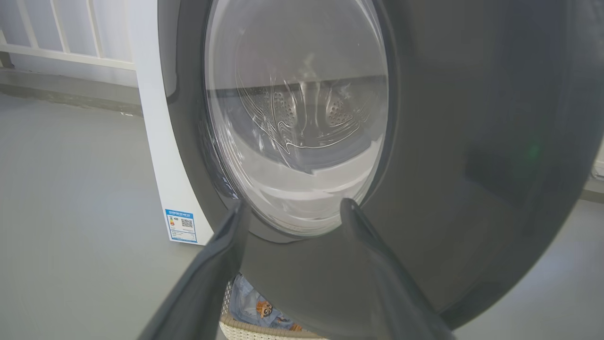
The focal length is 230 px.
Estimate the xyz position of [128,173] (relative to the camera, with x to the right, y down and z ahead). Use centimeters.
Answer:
(-60.8, 3.4, 82.5)

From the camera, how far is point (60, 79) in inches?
47.40

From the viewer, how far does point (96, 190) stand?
730mm

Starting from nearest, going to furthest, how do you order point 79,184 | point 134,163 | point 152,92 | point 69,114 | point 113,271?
point 152,92, point 113,271, point 79,184, point 134,163, point 69,114

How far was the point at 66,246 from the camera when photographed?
0.56 metres

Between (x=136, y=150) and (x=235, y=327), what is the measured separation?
87.0cm

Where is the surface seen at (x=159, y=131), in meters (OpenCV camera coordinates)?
(-0.267, -0.063, 0.444)

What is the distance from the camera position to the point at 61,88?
1133 mm

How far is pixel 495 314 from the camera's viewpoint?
0.61m

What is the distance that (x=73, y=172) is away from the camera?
0.78 meters

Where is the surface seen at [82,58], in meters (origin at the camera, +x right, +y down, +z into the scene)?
(-1.057, -0.515, 1.099)

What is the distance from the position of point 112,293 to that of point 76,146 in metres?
0.72

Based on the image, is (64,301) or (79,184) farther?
(79,184)

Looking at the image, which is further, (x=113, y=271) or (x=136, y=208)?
(x=136, y=208)

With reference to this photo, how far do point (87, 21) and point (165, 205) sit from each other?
1110mm

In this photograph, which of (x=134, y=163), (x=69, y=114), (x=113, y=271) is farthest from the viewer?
(x=69, y=114)

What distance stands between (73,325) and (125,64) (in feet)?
3.73

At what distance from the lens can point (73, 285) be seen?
485 mm

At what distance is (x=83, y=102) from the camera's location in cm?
114.7

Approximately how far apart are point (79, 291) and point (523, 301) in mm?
1160

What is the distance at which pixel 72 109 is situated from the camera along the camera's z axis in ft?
3.73

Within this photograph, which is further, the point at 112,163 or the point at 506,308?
the point at 112,163

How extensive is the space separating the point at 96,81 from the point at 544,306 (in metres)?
2.12
